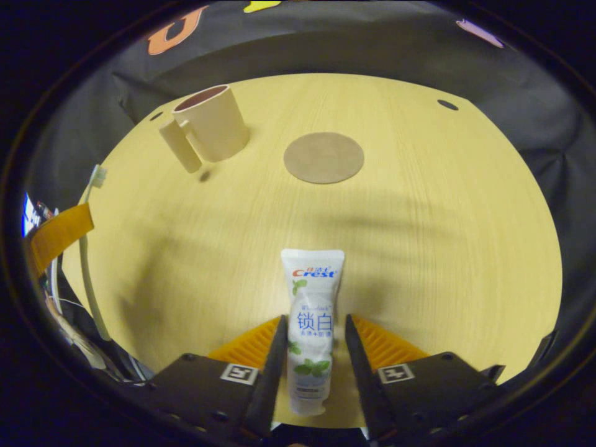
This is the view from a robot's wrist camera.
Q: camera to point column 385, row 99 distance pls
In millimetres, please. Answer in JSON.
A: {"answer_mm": 321}
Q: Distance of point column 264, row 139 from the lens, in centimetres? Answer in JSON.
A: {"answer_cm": 27.8}
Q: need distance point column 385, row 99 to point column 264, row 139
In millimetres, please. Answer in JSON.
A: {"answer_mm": 290}
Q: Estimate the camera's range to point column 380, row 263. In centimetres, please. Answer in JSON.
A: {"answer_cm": 17.2}
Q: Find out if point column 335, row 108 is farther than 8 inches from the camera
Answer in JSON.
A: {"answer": true}
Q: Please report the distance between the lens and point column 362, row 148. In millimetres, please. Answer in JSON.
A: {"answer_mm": 248}
